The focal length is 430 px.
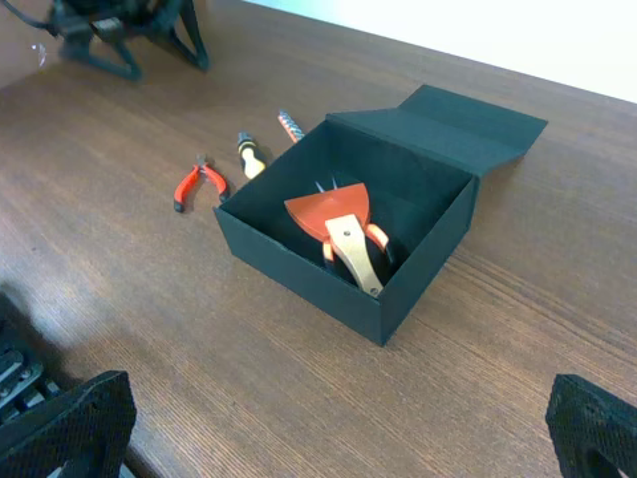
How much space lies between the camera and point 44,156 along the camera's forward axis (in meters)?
0.679

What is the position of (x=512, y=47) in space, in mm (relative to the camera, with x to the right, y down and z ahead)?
(313, -308, 670)

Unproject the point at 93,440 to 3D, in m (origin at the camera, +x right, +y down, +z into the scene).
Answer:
(-0.042, 0.038, 0.083)

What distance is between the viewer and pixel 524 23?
0.637 metres

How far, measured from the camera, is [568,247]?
45.0cm

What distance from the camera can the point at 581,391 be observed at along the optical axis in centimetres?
8.1

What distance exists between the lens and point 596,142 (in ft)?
1.811

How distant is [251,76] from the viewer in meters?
0.768

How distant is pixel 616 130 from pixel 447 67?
28.1 cm

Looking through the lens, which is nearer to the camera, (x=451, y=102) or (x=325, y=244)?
(x=325, y=244)

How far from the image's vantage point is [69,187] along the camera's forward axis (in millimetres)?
619

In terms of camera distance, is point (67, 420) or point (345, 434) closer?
point (67, 420)

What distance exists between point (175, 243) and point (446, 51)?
57.1 cm

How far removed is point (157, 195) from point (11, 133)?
13.75 inches

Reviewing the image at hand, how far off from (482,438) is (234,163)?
454 mm

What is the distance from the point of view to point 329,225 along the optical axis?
1.533 feet
